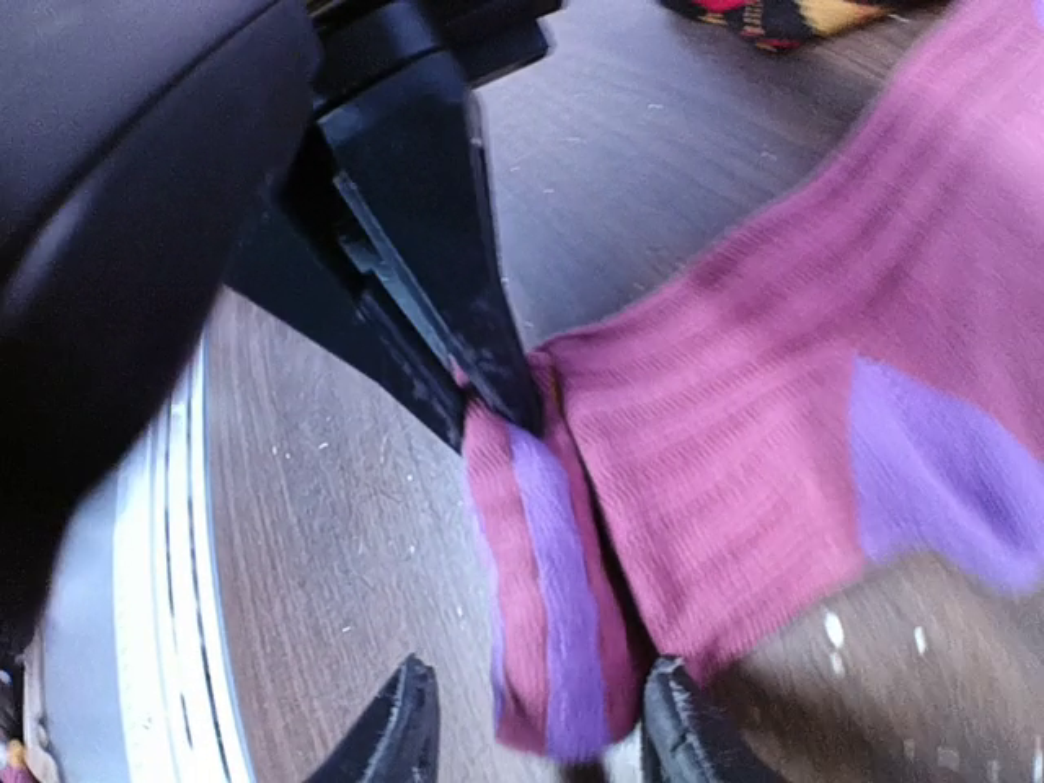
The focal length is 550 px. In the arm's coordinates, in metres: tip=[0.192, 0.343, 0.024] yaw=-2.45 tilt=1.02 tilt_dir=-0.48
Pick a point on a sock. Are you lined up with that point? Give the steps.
Sock: pixel (813, 411)
Where the gripper would land, going straight down: (539, 684)
Error right in the image ~ 0.055 m
Error up in the image ~ 0.043 m
Image right, in the arm's axes = (cos(yaw), sin(yaw)) = (cos(-2.45), sin(-2.45)) = (-0.770, -0.638)
Image up, in the arm's axes = (-sin(yaw), cos(yaw)) = (0.638, -0.770)
Move = error right * image right + error up * image up = 0.055 * (-0.770, -0.638) + 0.043 * (0.638, -0.770) = (-0.015, -0.068) m
Target = tip + move = (0.192, 0.343) + (-0.015, -0.068) = (0.177, 0.275) m
Distance to move = sqrt((-0.015)**2 + (-0.068)**2) = 0.070 m
Lined up (within 0.02 m)? 0.070 >= 0.02, so no
